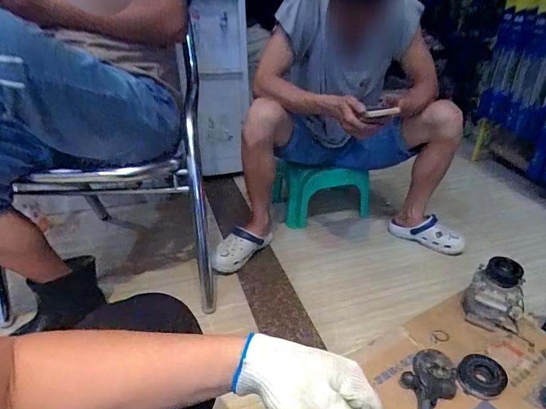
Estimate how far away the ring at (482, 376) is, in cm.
88.6
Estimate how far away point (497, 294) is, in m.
0.968
